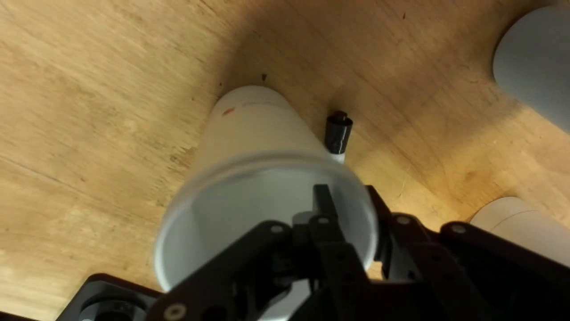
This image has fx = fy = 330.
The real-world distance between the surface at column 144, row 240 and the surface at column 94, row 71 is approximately 13.7 cm.
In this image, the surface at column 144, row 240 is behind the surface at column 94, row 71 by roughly 7.0 cm.
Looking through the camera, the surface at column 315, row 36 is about 20.3 cm away.
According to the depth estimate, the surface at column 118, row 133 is 21.5 cm from the camera.
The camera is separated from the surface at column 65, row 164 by 21.9 cm.
